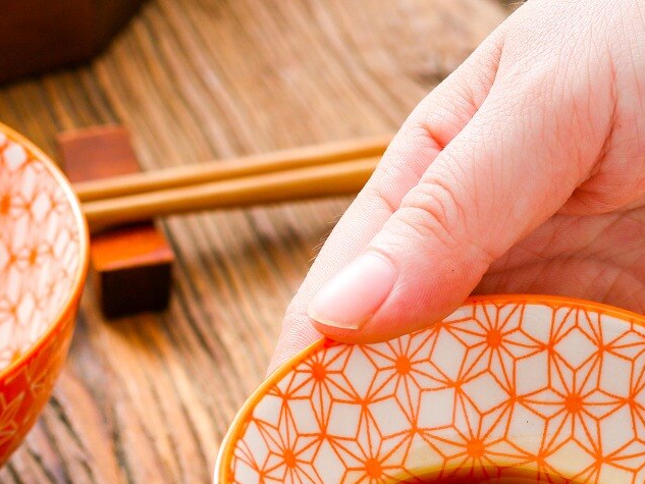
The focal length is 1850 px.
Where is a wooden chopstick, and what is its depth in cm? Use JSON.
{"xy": [231, 168], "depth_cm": 39.6}
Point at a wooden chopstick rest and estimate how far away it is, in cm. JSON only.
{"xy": [126, 245], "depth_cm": 38.3}
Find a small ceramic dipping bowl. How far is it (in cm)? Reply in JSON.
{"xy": [529, 422], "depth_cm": 30.2}
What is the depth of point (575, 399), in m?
0.300
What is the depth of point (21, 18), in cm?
42.9
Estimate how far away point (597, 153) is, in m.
0.304
